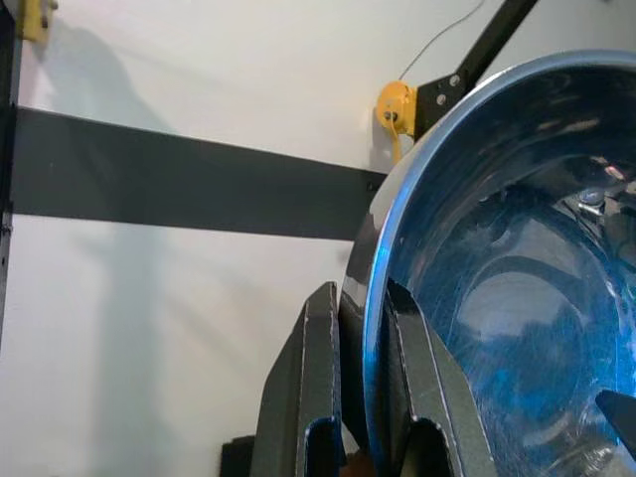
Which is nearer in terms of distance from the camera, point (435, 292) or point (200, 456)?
point (435, 292)

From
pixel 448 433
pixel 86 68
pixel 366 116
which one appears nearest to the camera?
pixel 448 433

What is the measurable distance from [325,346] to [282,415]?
0.048 feet

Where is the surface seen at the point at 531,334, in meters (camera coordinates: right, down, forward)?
(0.080, 0.037, 0.151)

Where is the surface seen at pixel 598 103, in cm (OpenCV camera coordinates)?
(8.3, -3.9, 11.9)

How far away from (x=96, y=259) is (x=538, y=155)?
786 millimetres

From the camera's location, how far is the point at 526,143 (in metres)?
0.130

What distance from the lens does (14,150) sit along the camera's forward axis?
0.678 meters

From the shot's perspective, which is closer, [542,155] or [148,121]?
[542,155]

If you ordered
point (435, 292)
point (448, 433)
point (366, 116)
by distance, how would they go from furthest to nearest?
point (366, 116) > point (435, 292) > point (448, 433)

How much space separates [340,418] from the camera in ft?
0.217

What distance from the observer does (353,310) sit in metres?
0.084

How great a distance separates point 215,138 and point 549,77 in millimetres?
811

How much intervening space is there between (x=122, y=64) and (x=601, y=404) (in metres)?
0.858

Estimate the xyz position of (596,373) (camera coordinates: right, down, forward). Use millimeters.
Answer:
(109, 53, 157)

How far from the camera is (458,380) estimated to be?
0.233 feet

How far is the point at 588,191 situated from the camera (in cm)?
15.4

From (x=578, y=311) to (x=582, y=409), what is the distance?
37 mm

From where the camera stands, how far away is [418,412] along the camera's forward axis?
67 mm

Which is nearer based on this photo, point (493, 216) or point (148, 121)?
point (493, 216)

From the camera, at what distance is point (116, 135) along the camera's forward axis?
2.477 ft

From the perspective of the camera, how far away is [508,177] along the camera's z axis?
0.141 metres

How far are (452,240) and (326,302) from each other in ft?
0.222
